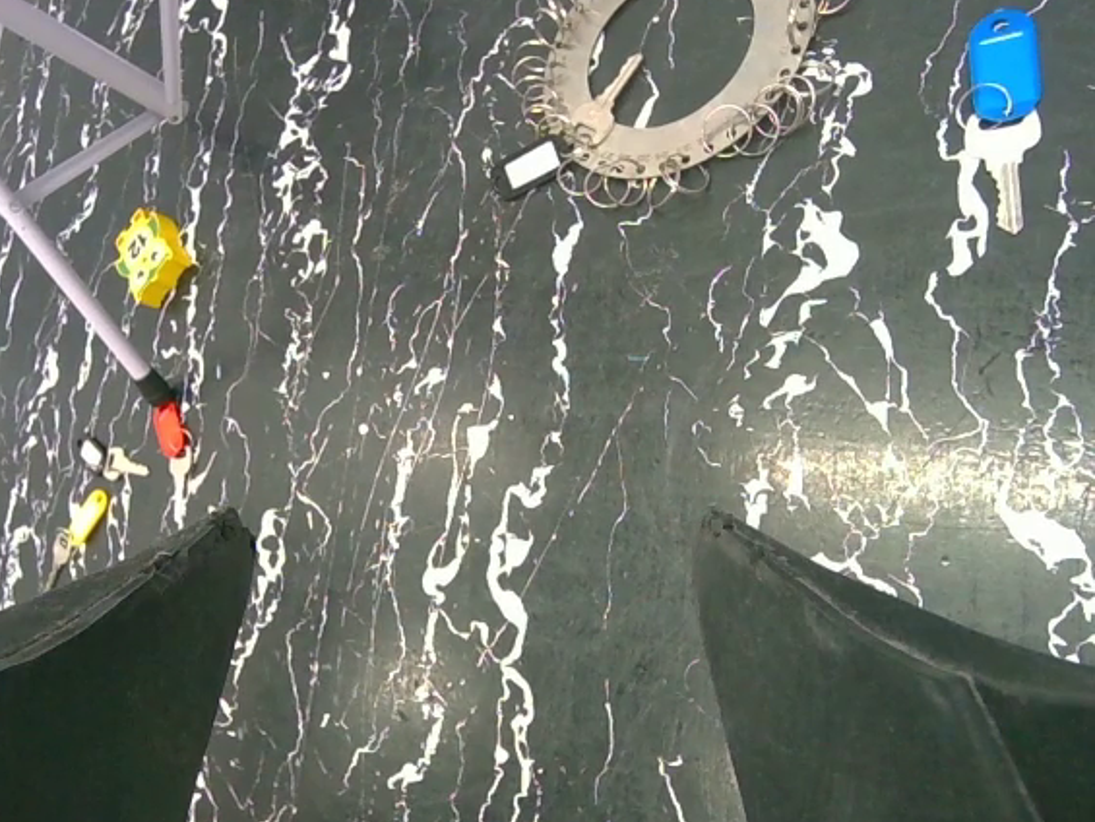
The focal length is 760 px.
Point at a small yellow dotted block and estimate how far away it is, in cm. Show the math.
Position in the image: (154, 256)
Opposite edges: (128, 285), (175, 224)
Size in pixels = √((175 - 128)² + (285 - 224)²) = 77 px
Real size ≈ 5.9 cm
Depth = focal length × real size / size in pixels = 760 × 5.9 / 77 = 58.2 cm
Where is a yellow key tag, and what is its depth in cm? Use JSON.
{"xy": [90, 514], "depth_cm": 57.5}
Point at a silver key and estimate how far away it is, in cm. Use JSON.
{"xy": [1002, 146], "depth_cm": 29.8}
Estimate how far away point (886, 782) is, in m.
0.077
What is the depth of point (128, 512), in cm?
55.6
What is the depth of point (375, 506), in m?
0.434
